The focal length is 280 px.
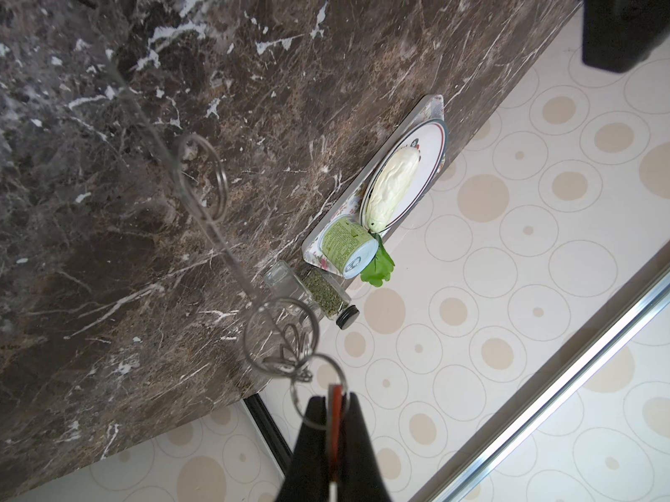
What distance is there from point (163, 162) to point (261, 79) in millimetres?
97

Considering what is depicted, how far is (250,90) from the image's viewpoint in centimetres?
22.2

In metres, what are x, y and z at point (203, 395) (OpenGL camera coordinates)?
(-0.243, -0.250, -0.520)

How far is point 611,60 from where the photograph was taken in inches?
3.74

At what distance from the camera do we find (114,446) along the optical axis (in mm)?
421

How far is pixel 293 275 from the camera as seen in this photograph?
389 millimetres

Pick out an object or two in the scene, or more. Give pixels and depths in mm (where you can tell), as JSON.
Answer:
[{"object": "keyring", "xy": [192, 195]}, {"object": "key", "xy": [336, 419], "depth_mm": 76}]

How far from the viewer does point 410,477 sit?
2.033 feet

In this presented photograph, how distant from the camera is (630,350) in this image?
0.503 metres

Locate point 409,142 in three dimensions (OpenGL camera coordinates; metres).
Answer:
(0.113, 0.154, -0.425)

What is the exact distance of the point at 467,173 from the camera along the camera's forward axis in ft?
2.173

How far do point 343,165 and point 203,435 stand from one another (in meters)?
0.640

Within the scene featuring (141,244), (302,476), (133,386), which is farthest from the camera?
(133,386)

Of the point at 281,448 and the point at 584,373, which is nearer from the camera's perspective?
the point at 584,373

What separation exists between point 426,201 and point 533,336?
347 mm

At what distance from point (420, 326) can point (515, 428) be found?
23.9cm

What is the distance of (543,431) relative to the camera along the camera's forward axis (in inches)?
21.13

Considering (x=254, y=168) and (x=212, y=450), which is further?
(x=212, y=450)
